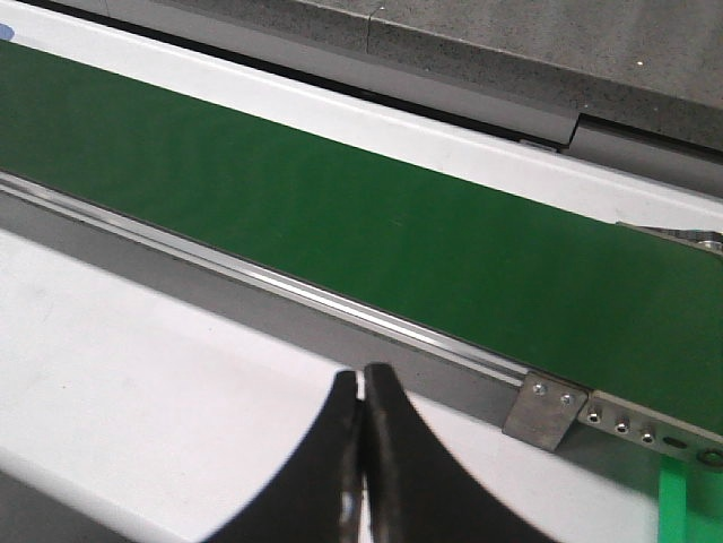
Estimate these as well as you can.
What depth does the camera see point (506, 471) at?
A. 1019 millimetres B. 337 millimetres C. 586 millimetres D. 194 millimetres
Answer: B
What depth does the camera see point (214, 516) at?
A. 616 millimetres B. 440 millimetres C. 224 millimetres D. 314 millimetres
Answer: D
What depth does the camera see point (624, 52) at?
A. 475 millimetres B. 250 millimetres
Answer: A
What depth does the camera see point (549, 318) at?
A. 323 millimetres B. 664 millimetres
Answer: A
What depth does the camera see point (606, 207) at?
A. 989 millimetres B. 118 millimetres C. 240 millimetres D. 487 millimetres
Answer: D
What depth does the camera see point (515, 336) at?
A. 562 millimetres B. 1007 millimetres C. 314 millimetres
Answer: C
